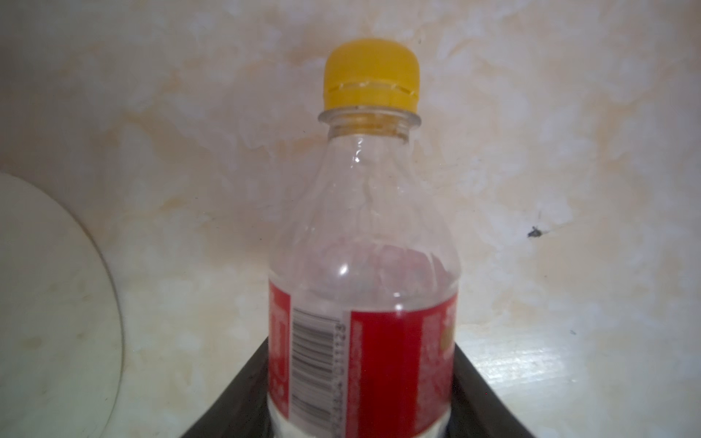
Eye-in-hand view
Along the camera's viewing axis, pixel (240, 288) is 160 millimetres out.
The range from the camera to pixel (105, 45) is 163 millimetres.
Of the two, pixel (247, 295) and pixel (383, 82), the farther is pixel (247, 295).
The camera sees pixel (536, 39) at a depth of 146 millimetres.
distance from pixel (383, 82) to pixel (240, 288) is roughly 148 millimetres
